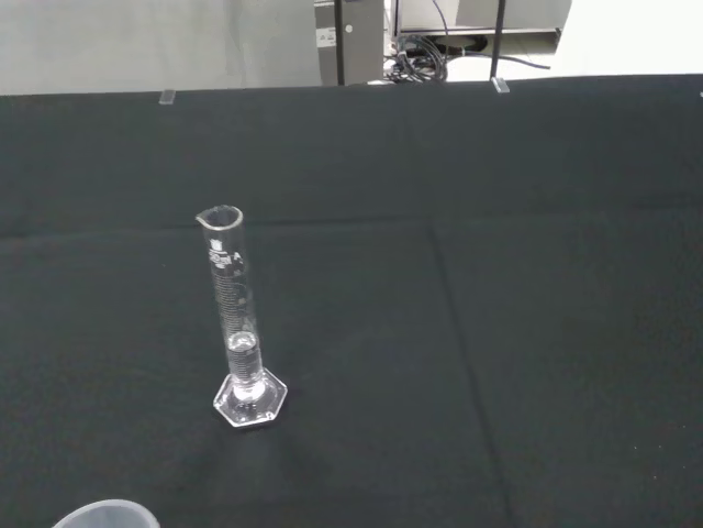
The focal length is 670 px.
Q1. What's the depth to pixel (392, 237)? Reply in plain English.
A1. It's about 29.5 in away.

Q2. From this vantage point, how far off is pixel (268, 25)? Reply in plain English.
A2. Depth: 70.4 in.

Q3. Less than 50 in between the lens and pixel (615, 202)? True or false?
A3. true

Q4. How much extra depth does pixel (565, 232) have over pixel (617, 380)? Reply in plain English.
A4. Just about 6.2 in.

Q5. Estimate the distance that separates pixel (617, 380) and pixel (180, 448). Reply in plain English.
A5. Estimated: 14.9 in.

